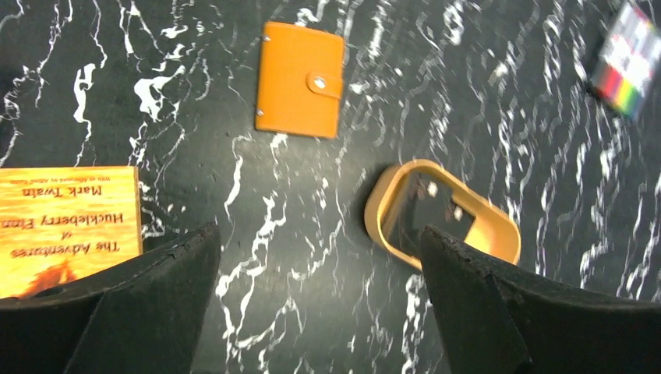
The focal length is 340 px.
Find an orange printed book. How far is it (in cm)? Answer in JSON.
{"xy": [69, 206], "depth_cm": 27.3}
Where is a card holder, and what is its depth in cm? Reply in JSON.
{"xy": [299, 95], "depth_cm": 33.1}
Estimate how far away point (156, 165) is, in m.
0.311
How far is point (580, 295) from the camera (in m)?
0.072
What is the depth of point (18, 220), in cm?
26.2
